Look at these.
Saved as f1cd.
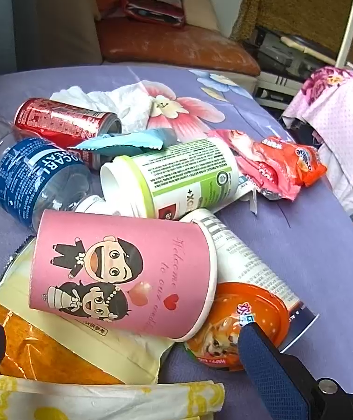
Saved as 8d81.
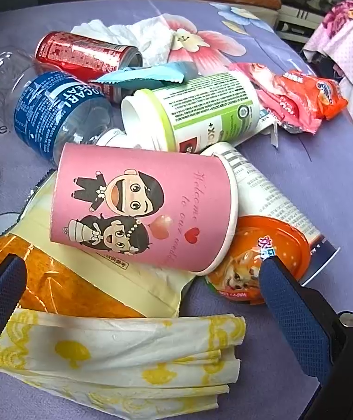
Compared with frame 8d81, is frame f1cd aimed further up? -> Yes.
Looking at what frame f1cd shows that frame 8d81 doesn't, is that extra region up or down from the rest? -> Up.
